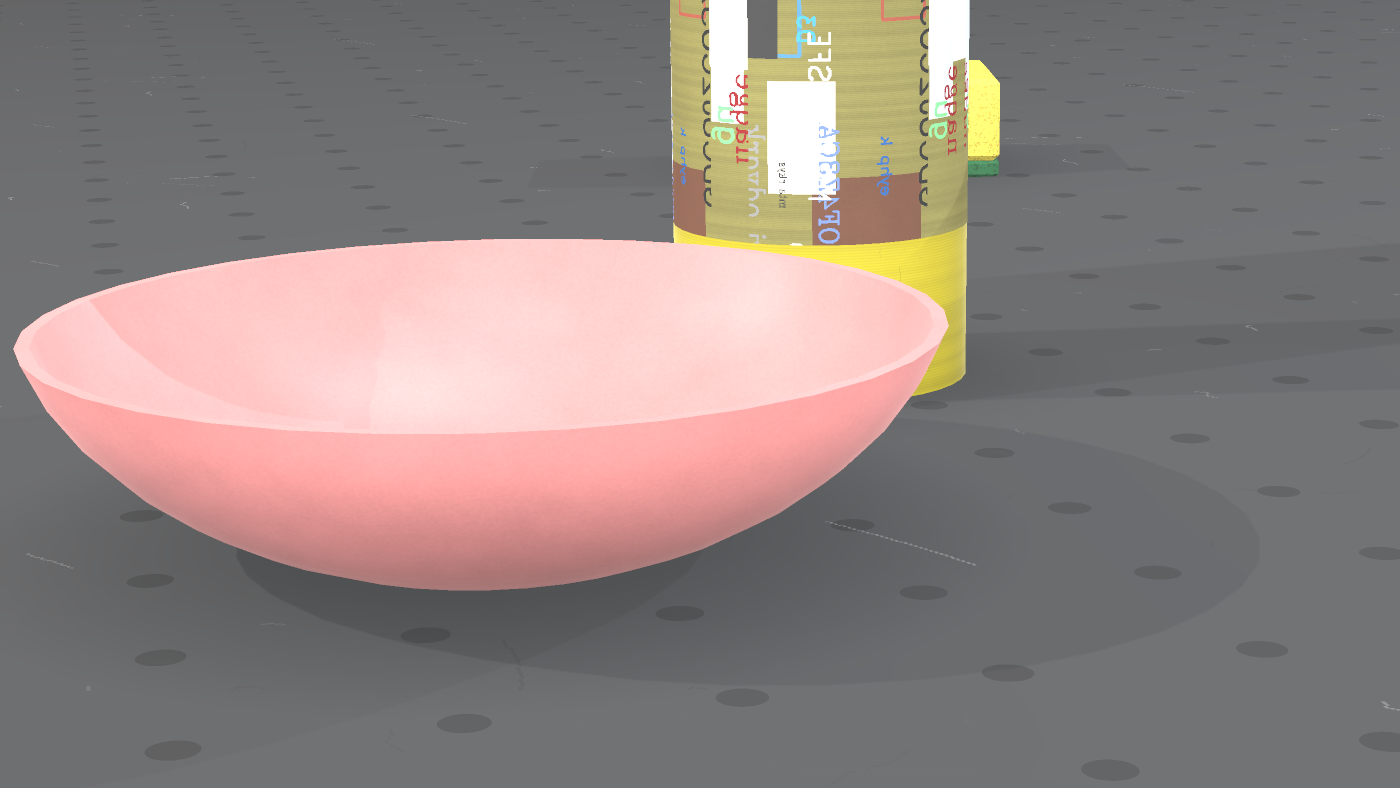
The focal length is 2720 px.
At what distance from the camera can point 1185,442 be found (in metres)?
0.636

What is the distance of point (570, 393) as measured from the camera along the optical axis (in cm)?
63.3

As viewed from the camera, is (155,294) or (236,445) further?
(155,294)

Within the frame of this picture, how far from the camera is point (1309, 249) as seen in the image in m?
0.872

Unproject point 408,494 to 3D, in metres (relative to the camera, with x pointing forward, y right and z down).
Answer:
(0.480, -0.051, 0.018)

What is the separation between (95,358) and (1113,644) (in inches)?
8.96

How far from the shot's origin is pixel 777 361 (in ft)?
2.017

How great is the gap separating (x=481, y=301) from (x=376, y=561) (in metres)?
0.154

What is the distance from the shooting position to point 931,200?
676mm

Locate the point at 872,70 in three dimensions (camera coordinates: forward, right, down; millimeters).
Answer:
(660, 42, -78)

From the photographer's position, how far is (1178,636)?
0.499 meters

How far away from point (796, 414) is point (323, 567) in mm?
96

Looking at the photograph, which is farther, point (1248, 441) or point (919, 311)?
point (1248, 441)

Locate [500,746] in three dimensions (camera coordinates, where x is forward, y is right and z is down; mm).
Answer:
(448, -33, 58)

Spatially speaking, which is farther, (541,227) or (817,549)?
(541,227)

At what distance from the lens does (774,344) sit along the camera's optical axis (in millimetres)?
619

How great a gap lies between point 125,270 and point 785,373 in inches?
12.79

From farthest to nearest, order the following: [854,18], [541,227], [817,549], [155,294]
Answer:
[541,227] → [854,18] → [155,294] → [817,549]

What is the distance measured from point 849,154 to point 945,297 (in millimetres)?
49

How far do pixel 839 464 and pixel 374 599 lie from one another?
9.4 cm

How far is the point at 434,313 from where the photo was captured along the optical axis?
645mm

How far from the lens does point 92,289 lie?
2.733 ft

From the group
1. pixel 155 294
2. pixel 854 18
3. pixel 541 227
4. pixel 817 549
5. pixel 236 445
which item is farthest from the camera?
pixel 541 227
